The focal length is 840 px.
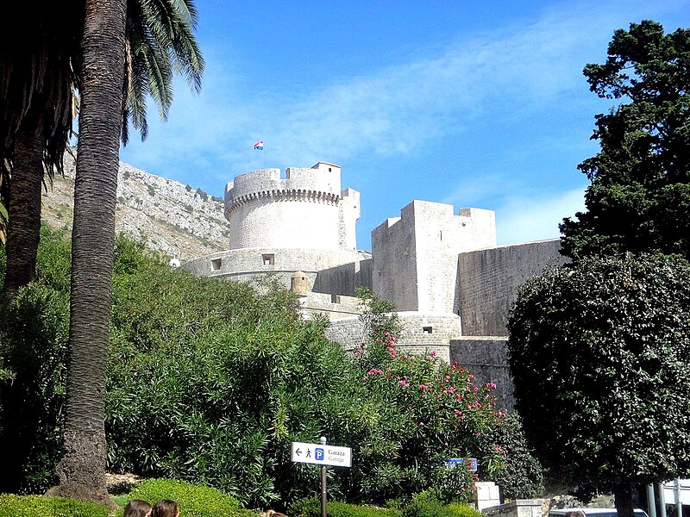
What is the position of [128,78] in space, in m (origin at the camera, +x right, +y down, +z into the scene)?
(-3.61, -2.99, 13.99)

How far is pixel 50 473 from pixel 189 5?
750 centimetres

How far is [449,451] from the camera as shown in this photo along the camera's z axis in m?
15.1

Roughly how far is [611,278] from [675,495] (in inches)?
161

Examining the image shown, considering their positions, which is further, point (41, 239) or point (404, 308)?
point (404, 308)

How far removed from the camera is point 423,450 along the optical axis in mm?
15227

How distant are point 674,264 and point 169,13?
9.92 m

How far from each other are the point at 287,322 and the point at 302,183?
23.0 meters

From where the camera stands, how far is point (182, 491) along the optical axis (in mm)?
10625

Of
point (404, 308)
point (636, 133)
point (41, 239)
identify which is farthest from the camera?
point (404, 308)

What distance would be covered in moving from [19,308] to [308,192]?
32.2 metres

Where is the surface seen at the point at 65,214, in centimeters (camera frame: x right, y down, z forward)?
(-1932, -301, 5809)

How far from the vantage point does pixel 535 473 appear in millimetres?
21000

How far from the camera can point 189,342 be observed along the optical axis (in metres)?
15.6

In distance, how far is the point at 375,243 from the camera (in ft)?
118

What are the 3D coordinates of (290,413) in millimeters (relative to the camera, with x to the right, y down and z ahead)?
(-845, 2388, 12984)

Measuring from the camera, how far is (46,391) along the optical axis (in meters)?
12.8

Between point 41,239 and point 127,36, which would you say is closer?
point 127,36

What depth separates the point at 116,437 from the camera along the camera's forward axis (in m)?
13.4

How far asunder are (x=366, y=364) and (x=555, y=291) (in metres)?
4.09

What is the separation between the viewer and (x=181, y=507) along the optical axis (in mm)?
10289

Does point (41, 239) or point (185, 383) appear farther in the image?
point (41, 239)

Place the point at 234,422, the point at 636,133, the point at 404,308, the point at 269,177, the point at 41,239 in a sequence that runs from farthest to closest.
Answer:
1. the point at 269,177
2. the point at 404,308
3. the point at 41,239
4. the point at 636,133
5. the point at 234,422
